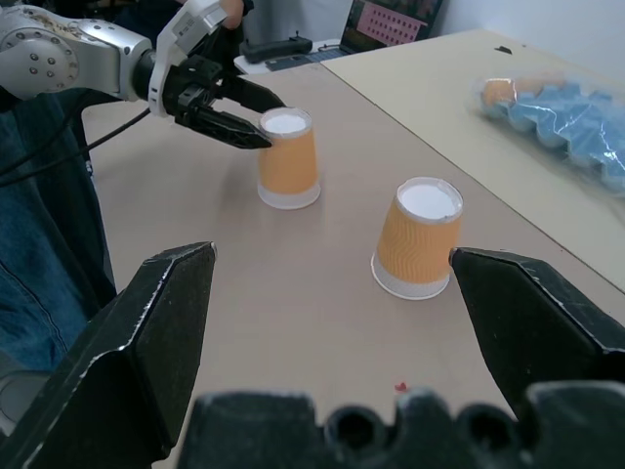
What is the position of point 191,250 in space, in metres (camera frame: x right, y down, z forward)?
(-0.025, 0.004, 0.085)

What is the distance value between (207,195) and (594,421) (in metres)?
0.393

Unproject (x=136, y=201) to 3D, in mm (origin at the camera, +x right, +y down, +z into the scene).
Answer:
(-177, -31, 399)

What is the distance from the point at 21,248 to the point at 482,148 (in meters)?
0.708

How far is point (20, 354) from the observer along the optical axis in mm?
755

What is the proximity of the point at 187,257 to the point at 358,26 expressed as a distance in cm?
109.9

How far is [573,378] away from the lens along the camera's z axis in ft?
0.201

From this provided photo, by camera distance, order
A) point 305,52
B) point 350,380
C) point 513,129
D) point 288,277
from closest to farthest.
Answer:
point 350,380, point 288,277, point 513,129, point 305,52

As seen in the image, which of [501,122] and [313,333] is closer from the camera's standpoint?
[313,333]

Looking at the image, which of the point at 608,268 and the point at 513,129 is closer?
the point at 608,268

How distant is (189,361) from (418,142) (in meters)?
0.475

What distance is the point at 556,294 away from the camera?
0.218ft

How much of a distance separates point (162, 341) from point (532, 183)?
0.466m

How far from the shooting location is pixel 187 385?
7.5 cm

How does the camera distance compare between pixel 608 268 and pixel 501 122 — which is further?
pixel 501 122

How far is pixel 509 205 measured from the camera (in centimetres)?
40.4

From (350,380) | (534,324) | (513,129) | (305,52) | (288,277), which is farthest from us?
(305,52)

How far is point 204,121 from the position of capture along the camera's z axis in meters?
0.351

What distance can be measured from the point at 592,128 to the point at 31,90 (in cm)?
56.8

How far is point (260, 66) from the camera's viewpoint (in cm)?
106.4

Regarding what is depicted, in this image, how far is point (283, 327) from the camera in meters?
0.298

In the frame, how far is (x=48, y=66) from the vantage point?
1.076ft

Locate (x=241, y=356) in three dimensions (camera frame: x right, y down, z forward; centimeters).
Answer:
(-4.8, 9.0, 28.0)
